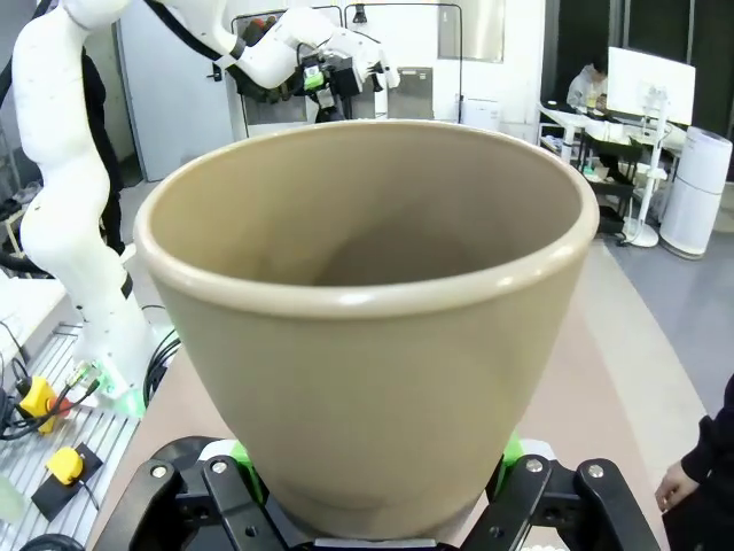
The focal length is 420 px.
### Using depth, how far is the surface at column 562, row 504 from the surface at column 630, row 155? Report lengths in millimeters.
about 2799 mm

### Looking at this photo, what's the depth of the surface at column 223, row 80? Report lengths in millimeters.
about 3295 mm

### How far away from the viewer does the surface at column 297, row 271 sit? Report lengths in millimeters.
about 121 mm

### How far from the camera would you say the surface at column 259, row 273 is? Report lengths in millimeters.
about 110 mm

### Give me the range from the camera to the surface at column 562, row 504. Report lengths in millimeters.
about 84 mm

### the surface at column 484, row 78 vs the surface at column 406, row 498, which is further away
the surface at column 484, row 78

